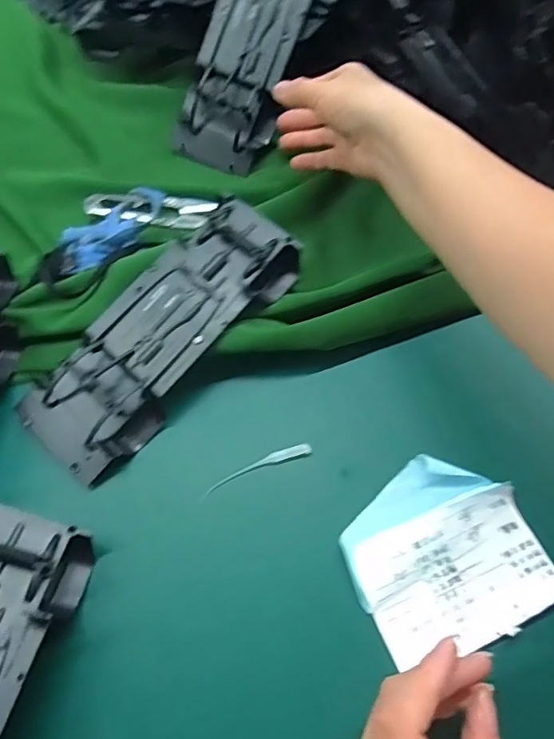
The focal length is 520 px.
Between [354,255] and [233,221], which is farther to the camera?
[354,255]

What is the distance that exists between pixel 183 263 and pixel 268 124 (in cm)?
16.1

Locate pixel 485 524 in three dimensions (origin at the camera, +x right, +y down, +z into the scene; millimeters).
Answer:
(117, 87, 292)

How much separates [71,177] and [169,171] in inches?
3.05

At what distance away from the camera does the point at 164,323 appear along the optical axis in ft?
1.054

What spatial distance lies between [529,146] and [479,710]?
0.355 m

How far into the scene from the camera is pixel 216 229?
333 mm

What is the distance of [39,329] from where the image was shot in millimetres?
339

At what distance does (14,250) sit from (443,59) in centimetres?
35.3

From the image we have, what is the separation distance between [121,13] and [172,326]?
301 millimetres

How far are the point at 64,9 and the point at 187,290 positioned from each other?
0.379m

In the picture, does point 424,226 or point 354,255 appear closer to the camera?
point 424,226

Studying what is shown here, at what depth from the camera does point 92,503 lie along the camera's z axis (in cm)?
30.2

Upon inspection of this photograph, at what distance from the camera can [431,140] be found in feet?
0.923

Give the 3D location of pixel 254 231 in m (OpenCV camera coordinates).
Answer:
(-0.014, -0.087, 0.328)

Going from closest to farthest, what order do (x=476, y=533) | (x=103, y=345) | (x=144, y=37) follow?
(x=476, y=533)
(x=103, y=345)
(x=144, y=37)

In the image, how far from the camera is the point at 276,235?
327 mm

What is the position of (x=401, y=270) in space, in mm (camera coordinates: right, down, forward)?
(77, -61, 321)

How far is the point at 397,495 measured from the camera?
0.953 ft

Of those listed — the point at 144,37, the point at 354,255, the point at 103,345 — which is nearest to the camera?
the point at 103,345

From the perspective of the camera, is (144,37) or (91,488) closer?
(91,488)

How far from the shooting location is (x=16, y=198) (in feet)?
1.298

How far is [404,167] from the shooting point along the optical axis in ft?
0.971
